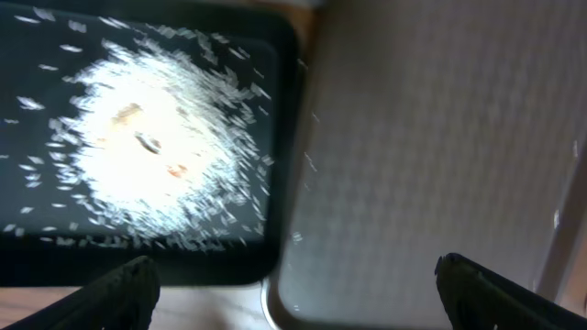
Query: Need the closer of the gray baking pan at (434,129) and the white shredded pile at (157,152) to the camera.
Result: white shredded pile
